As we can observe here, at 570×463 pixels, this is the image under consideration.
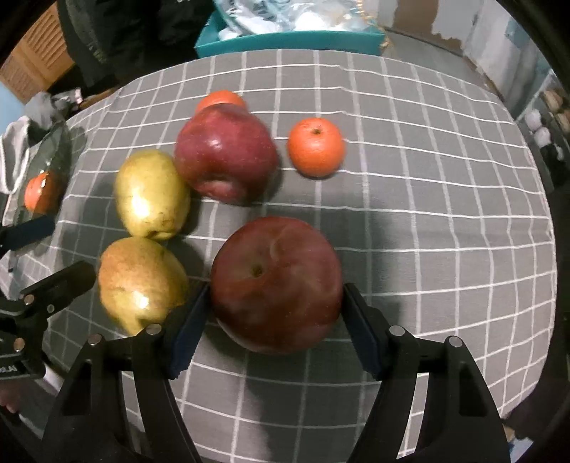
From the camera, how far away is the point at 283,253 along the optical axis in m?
0.093

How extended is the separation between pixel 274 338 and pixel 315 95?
212 millimetres

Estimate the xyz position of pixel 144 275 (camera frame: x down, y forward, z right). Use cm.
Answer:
(2.3, 9.8, -6.8)

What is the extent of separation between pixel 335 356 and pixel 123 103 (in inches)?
14.73

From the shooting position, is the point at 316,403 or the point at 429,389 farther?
the point at 316,403

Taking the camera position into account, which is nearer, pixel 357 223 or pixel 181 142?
pixel 181 142

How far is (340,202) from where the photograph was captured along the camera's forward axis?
16.3 centimetres

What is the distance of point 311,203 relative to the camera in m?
0.166

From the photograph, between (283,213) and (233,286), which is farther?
(283,213)

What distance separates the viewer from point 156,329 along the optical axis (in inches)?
2.78

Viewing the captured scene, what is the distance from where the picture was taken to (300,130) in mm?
142

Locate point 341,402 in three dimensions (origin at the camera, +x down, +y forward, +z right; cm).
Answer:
(11.3, 10.8, 4.3)

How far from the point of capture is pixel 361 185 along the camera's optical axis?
165 mm

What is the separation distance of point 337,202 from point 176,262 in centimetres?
12.2

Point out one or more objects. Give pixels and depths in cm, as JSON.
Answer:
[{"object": "dark red apple", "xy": [275, 282], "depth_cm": 8.6}]

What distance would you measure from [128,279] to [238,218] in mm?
95

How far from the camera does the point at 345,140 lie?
17.6 centimetres

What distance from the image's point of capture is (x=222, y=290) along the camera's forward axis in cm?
9.5
